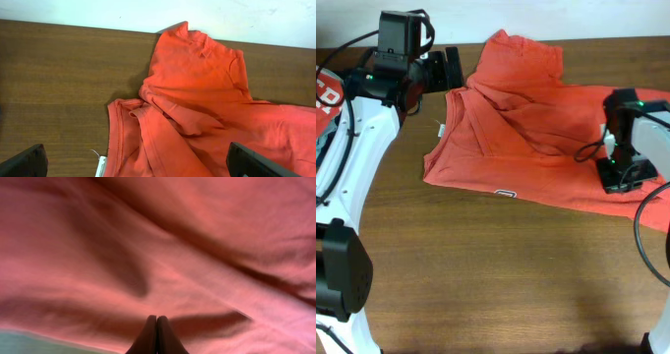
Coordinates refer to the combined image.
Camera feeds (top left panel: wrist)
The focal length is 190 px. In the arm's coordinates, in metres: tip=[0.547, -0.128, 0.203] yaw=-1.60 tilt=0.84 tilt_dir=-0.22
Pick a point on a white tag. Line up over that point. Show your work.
White tag: at (100, 167)
Where the gripper would land: (109, 156)
Offset right in the image ≈ -0.013 m
Offset up in the image ≈ -0.015 m
Image right, in the arm's axes = (cos(yaw), sin(yaw)) = (cos(-1.60), sin(-1.60)) = (-0.029, -1.000)
Image up, in the arm's axes = (-sin(yaw), cos(yaw)) = (1.000, -0.029)
Move = offset right * image right + offset up * image up = -0.013 * (-0.029, -1.000) + (-0.015) * (1.000, -0.029) = (-0.015, 0.013) m
Goal = tip + move = (0.547, -0.128) + (-0.015, 0.013) = (0.532, -0.115) m
Length of the move = sqrt((-0.015)^2 + 0.013^2) = 0.01985 m
Lined up already (within 0.02 m)? 0.01985 < 0.02, so yes
